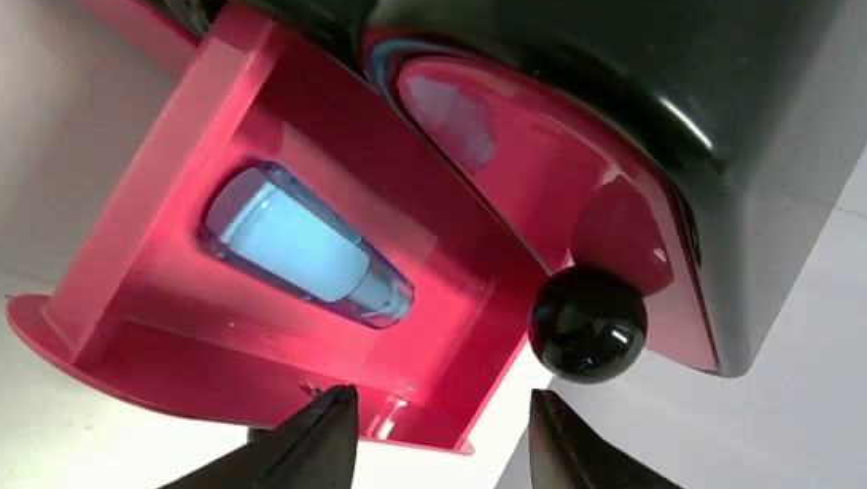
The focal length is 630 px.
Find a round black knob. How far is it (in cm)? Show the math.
Location: (587, 324)
Opposite edges: (537, 301), (639, 352)
Apparent size = √((639 - 537)² + (352 - 301)²) = 114 px
True size ≈ 2.9 cm
Distance from the camera = focal length · true size / apparent size = 630 · 2.9 / 114 = 16.0 cm
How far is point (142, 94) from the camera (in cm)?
19.8
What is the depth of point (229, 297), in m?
0.17
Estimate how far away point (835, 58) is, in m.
0.10
